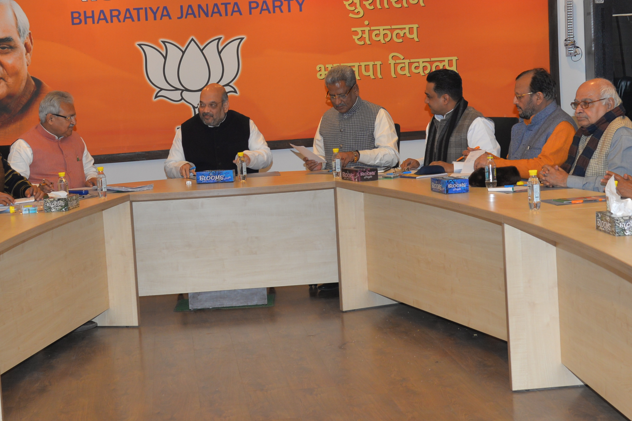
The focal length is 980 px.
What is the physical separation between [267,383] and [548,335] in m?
1.39

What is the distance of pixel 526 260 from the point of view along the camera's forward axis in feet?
15.1

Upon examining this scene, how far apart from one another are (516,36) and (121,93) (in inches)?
150

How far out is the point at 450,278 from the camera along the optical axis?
551 centimetres

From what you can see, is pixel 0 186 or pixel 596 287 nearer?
pixel 596 287

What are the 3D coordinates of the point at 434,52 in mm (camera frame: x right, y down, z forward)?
(1137, -1526, 9407)

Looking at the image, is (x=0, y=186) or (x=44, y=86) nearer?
(x=0, y=186)

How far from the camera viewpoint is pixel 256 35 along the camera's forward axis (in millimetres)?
9257

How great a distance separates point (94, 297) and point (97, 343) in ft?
1.04

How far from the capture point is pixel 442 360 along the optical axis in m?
5.18

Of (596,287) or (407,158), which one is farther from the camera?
(407,158)

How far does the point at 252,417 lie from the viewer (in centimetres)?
442

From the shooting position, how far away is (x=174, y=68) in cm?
922

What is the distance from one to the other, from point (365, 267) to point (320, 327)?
0.61 metres

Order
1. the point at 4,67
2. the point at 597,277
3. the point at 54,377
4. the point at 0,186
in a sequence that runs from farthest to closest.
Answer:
the point at 4,67, the point at 0,186, the point at 54,377, the point at 597,277

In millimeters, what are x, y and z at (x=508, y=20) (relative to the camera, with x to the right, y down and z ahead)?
(1855, -1831, 9412)

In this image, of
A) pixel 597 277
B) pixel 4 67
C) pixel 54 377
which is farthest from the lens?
pixel 4 67

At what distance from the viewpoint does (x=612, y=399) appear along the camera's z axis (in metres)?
4.07

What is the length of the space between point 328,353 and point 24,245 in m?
1.73

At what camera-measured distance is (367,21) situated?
9.32 meters

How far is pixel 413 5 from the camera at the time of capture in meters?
9.34

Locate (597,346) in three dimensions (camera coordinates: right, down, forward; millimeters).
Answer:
(1191, 577, 4214)

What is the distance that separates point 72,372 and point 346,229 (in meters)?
2.03
